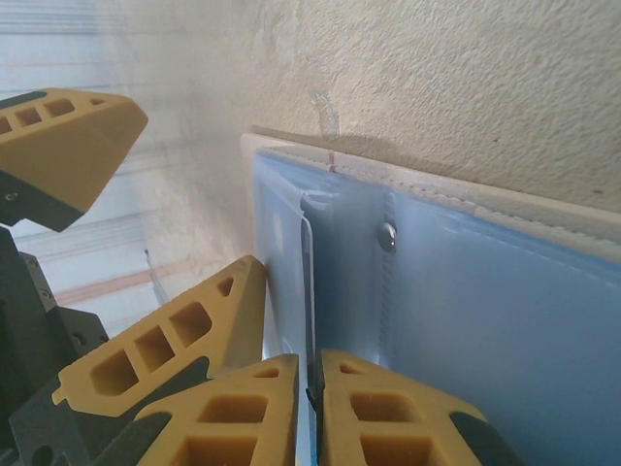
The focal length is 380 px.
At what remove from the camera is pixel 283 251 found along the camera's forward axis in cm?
12.2

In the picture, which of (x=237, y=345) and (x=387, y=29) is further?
(x=237, y=345)

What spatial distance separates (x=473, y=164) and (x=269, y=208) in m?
0.073

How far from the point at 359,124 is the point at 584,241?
53 millimetres

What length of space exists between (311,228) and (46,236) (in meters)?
0.654

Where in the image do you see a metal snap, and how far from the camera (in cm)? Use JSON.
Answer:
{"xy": [387, 234], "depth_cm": 8.8}

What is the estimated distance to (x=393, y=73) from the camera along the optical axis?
0.077 meters

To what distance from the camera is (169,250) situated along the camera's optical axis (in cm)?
41.6

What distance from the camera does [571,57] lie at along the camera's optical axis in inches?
1.96

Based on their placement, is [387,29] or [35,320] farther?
[35,320]

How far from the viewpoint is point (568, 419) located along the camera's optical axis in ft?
0.200

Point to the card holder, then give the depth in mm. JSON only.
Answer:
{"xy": [466, 311], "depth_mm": 73}

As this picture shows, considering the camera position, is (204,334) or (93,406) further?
(204,334)

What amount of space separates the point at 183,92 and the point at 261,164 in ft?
0.374

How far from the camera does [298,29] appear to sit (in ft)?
0.335

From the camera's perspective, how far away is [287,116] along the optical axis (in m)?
0.119

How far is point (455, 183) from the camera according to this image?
70 mm

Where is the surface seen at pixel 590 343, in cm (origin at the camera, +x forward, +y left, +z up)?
(5.5, -4.1, -1.6)

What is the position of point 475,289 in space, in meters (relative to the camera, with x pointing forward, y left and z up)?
(0.070, -0.031, -0.011)
